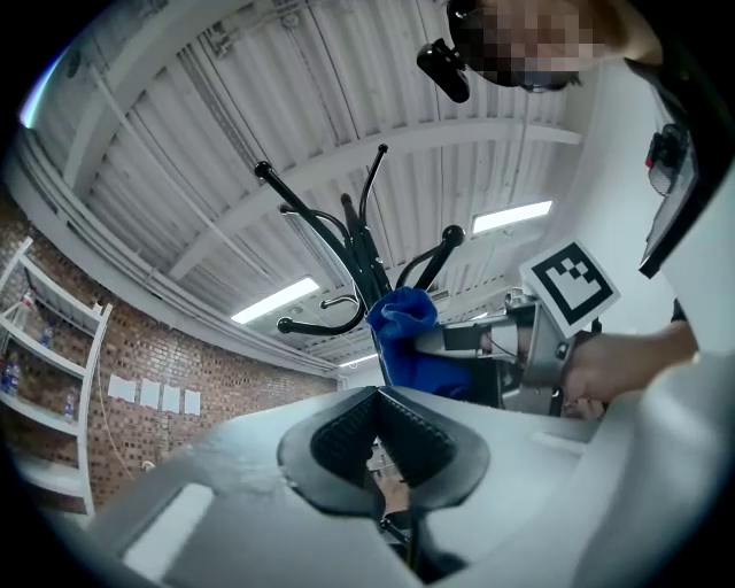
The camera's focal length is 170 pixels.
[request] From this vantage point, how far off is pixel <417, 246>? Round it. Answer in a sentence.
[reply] It's roughly 2.5 meters from the lens.
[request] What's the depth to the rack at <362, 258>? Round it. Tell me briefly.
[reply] About 0.3 meters.
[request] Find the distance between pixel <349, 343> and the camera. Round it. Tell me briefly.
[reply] Somewhere near 4.3 meters.
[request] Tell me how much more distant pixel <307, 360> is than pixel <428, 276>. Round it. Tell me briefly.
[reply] 3.7 meters behind.
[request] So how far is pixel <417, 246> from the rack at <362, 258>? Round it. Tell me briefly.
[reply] ~2.5 meters
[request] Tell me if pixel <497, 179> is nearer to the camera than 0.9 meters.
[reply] no
